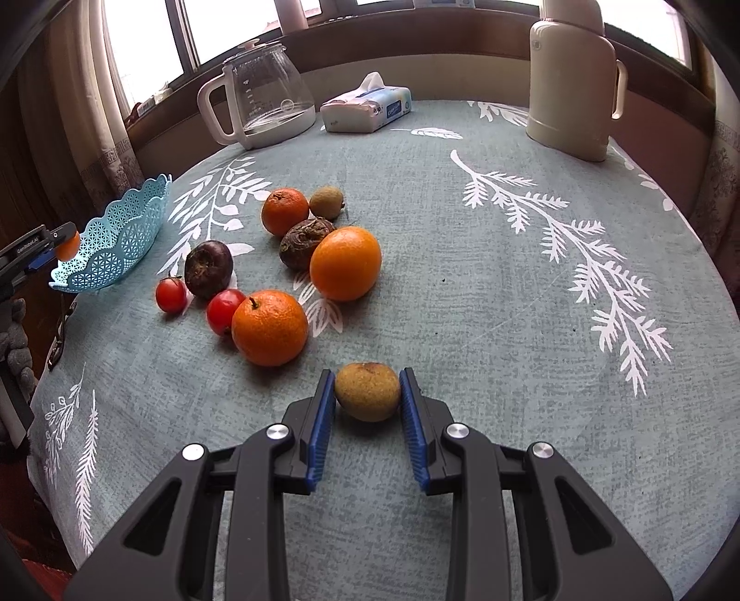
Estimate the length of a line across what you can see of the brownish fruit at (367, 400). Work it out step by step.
Physical size: about 2.5 cm
Opposite edges: (367, 362), (367, 422)
Size in pixels = 422 - 362 = 60 px
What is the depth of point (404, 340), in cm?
14.0
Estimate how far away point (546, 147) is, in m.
0.265
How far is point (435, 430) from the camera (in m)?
0.079
